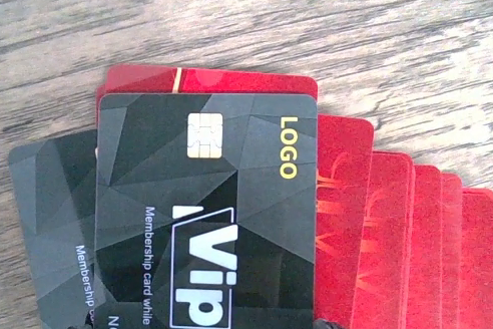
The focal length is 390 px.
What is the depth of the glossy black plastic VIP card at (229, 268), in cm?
9.0
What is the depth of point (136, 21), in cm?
10.4
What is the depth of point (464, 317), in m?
0.100
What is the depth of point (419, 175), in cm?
10.0
